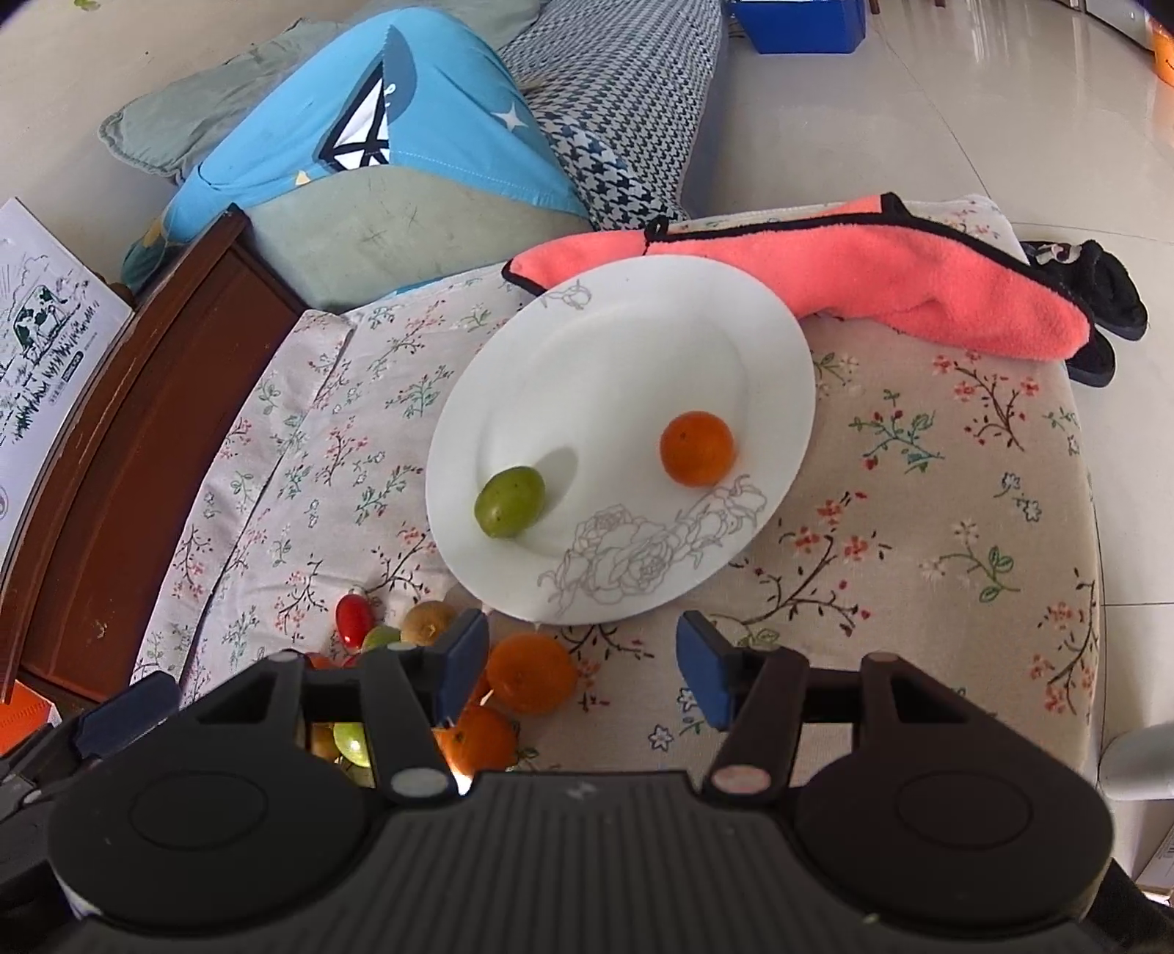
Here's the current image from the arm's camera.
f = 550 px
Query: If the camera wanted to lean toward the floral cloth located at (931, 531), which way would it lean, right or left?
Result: Right.
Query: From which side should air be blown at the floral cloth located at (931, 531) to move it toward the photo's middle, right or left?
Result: Right.
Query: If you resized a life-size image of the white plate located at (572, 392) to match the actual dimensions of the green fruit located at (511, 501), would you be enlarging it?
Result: No.
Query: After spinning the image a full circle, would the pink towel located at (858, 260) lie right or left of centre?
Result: Right.
